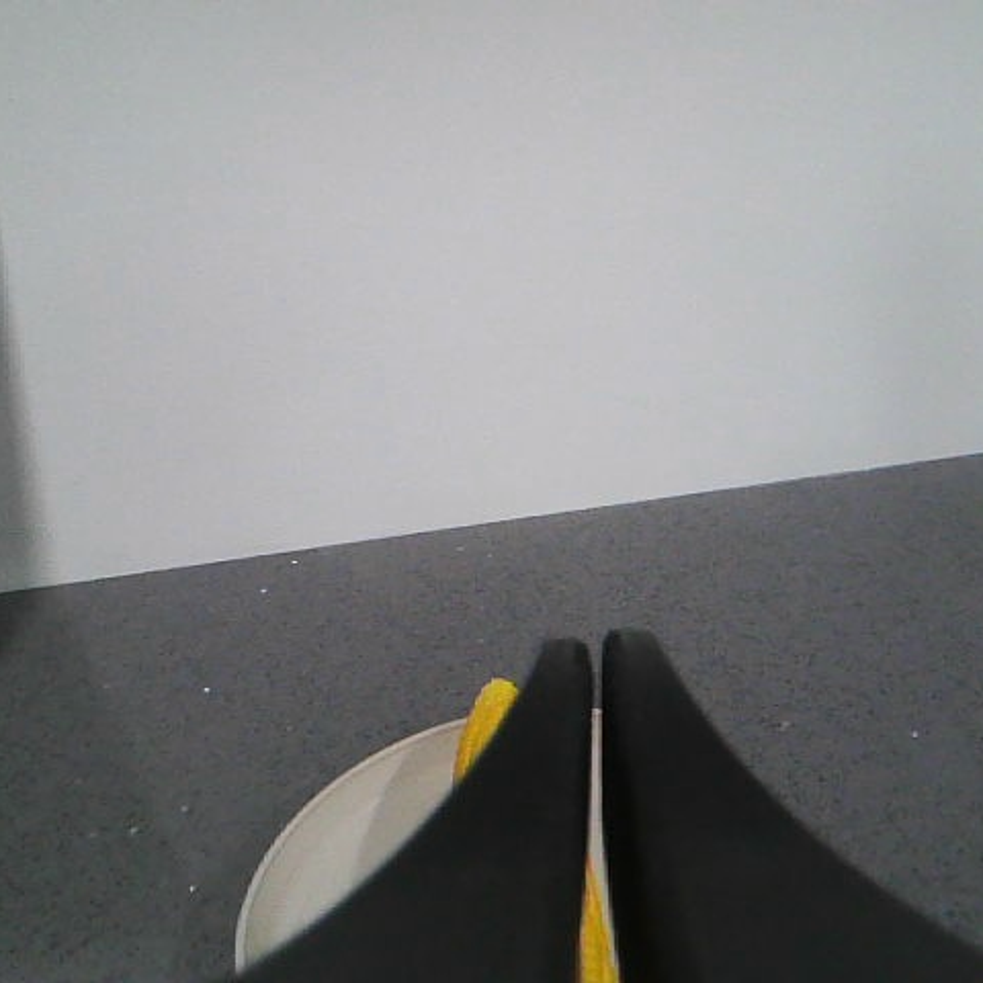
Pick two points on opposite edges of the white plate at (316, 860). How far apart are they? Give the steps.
Physical size ~ 12.7 cm
Opposite edges: (236, 941), (456, 721)
Size in the image = sqrt((456 - 236)**2 + (941 - 721)**2) = 311 px
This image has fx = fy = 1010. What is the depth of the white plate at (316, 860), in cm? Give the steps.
Depth = focal length * physical size / size in the image = 1010 * 12.7 / 311 = 41.2 cm
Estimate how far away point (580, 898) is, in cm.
7.0
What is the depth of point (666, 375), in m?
0.69
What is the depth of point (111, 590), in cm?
63.6
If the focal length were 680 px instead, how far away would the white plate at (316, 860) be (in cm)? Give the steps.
Depth = focal length * physical size / size in the image = 680 * 12.7 / 311 = 27.8 cm
